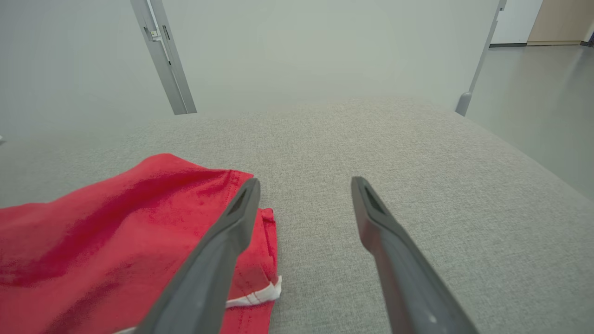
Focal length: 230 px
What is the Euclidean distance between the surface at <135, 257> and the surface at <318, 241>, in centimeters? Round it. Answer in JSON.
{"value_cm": 15}
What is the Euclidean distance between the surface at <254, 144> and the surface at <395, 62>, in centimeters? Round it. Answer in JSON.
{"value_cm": 64}
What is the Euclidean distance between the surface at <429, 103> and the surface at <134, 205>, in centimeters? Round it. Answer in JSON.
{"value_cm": 50}
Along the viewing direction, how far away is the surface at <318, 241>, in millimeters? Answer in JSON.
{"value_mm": 197}
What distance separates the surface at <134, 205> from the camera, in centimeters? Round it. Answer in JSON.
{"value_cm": 21}
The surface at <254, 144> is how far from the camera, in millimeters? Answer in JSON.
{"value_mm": 319}
